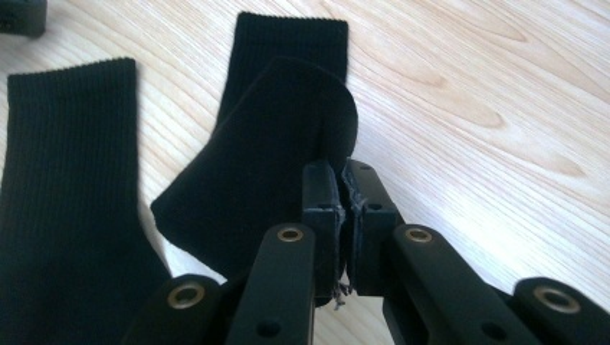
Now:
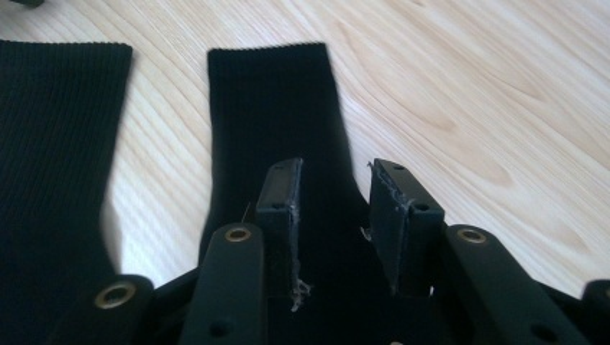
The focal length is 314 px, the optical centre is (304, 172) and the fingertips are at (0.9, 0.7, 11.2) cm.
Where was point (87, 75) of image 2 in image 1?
[99, 92]
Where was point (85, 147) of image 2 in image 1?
[112, 157]
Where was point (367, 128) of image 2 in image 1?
[363, 97]
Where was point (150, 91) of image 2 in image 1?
[158, 97]
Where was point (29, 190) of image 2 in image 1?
[73, 203]
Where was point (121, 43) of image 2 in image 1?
[124, 58]
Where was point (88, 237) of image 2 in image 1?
[132, 236]
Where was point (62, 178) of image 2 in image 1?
[98, 188]
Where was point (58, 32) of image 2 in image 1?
[64, 57]
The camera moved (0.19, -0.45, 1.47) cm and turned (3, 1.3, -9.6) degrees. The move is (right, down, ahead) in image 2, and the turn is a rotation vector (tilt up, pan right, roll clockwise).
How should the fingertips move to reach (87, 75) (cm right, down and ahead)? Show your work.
Same point in image 1: (99, 92)
Lens distortion: small
Without the rotation = (99, 92) rotated by (-3, -1.3, 9.6) degrees = (107, 75)
Disparity in x = 107 - 87 = 20 px
Pixels from centre = 107 - 304 = -197 px
Depth = (focal length × move right - pixels from centre × move ahead) / disparity = (314 × 0.19 - (-197) × 1.47) / 20 = (59.66 - (-289.59)) / 20 = 349.25 / 20 = 17.5 cm
Right of the camera ≈ -12.3 cm
Down from the camera ≈ -5.5 cm
Offset = (right, down, depth) - fingertips = (-12.3, -5.5, 17.5) - (0.9, 0.7, 11.2) = (-13.2, -6.2, 6.3) cm
If I closed now, would that point be between the fingertips? no
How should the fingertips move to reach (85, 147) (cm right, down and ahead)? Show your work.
Same point in image 1: (112, 157)
Lens distortion: small
Without the rotation = (112, 157) rotated by (-3, -1.3, 9.6) degrees = (107, 141)
Disparity in x = 107 - 85 = 22 px
Pixels from centre = 107 - 304 = -197 px
Depth = (focal length × move right - pixels from centre × move ahead) / disparity = (314 × 0.19 - (-197) × 1.47) / 22 = (59.66 - (-289.59)) / 22 = 349.25 / 22 = 15.9 cm
Right of the camera = (x - centre x) × depth / focal length = (85 - 304) × 15.9 / 314 = -11.1 cm
Down from the camera = (y - centre y) × depth / focal length = (147 - 172) × 15.9 / 314 = -1.3 cm
Offset = (right, down, depth) - fingertips = (-11.1, -1.3, 15.9) - (0.9, 0.7, 11.2) = (-12.0, -2.0, 4.7) cm
If I closed now, would that point be between the fingertips? no
